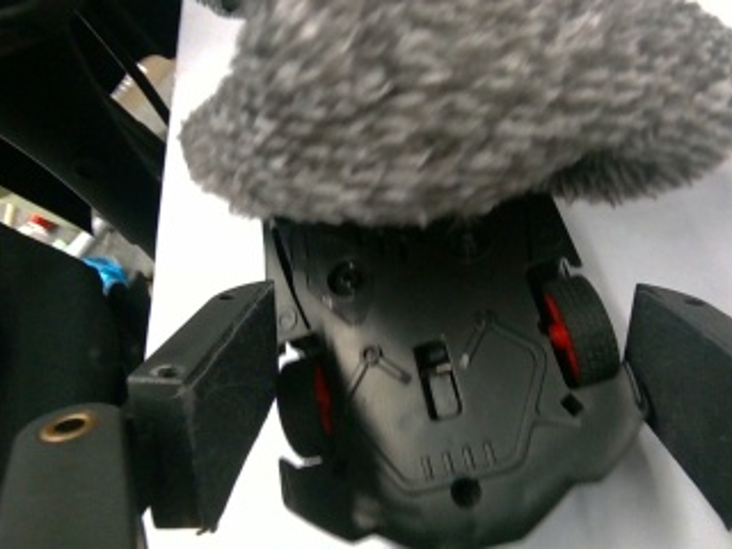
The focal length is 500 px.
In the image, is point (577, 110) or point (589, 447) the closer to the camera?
point (577, 110)

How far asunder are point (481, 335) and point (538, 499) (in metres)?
0.03

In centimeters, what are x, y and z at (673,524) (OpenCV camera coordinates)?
(6.0, 4.9, 9.2)

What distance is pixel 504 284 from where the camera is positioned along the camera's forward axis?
0.320ft

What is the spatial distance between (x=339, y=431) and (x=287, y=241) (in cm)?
3.9

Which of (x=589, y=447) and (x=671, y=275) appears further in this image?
(x=671, y=275)

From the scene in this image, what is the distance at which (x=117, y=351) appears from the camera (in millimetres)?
269

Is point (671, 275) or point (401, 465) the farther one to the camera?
point (671, 275)

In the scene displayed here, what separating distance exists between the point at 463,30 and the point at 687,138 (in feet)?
0.13

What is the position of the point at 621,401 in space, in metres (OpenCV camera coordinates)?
(0.040, 0.020, 0.075)

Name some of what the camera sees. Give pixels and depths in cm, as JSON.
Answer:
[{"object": "black toy car", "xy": [422, 309], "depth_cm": 10.0}, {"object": "sock", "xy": [467, 104], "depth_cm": 6.2}]

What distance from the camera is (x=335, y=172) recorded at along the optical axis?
68mm

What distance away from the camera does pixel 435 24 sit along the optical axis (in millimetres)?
61

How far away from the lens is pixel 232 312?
0.08 meters

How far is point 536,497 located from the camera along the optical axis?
0.277 ft

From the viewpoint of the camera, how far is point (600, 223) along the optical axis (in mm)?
125

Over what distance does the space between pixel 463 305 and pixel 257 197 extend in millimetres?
46

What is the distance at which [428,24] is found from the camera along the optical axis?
6.1cm
